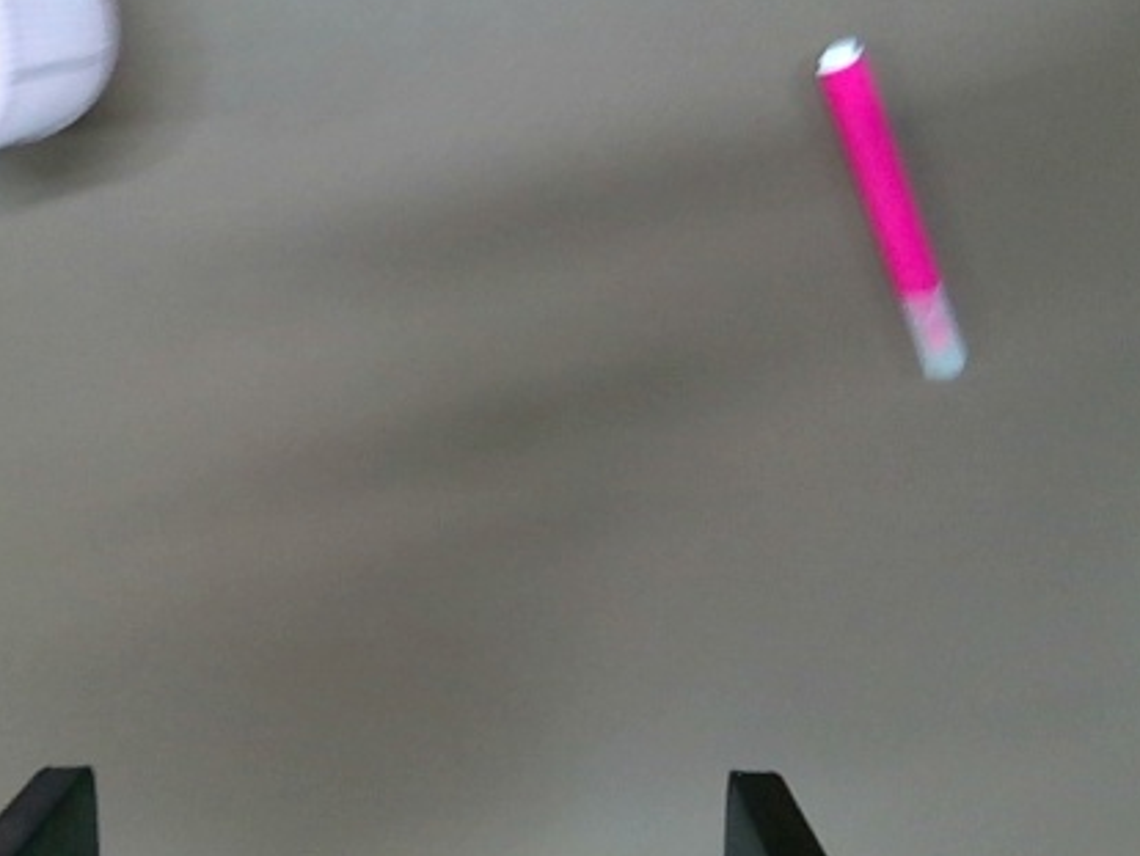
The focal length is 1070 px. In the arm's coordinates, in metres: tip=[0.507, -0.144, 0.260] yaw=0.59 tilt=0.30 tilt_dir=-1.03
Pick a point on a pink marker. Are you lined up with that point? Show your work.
Pink marker: pixel (843, 70)
Where the gripper would land: (462, 294)
Offset right in the image ≈ 0.134 m
Offset up in the image ≈ 0.081 m
Image right, in the arm's axes = (cos(yaw), sin(yaw)) = (cos(0.59), sin(0.59)) = (0.831, 0.556)
Image up, in the arm's axes = (-sin(yaw), cos(yaw)) = (-0.556, 0.831)
Move = offset right * image right + offset up * image up = 0.134 * (0.831, 0.556) + 0.081 * (-0.556, 0.831) = (0.066, 0.142) m
Goal = tip + move = (0.507, -0.144) + (0.066, 0.142) = (0.573, -0.002) m
Length of the move = sqrt(0.066^2 + 0.142^2) = 0.157 m
Lined up (within 0.02 m)? 0.157 >= 0.02, so no
